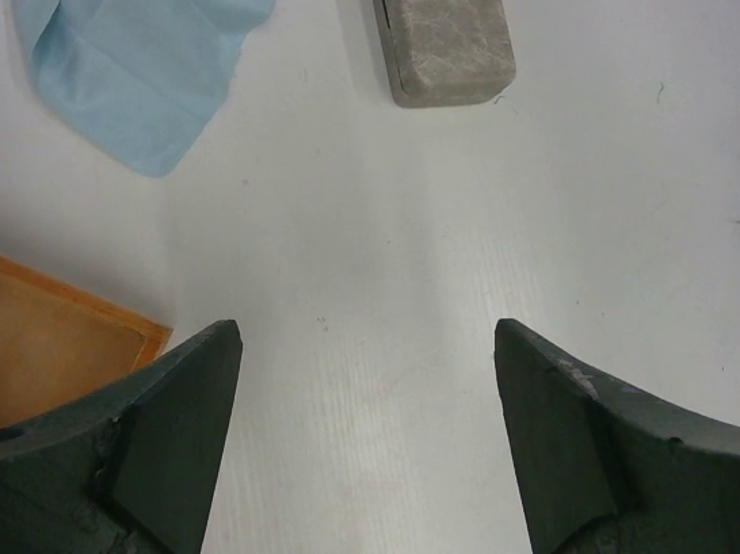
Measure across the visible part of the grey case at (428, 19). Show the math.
Real size ≈ 7.1 cm
Endpoints: (380, 29), (502, 4)
Size in the image = √((502 - 380)² + (29 - 4)²) = 125 px
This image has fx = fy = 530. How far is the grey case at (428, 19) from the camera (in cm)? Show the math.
Depth = focal length × real size / size in the image = 530 × 7.1 / 125 = 30.1 cm
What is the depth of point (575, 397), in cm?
9.0
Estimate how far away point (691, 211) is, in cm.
37.1
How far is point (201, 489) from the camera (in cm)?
11.3
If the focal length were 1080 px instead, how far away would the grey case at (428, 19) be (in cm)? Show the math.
Depth = focal length × real size / size in the image = 1080 × 7.1 / 125 = 61.3 cm
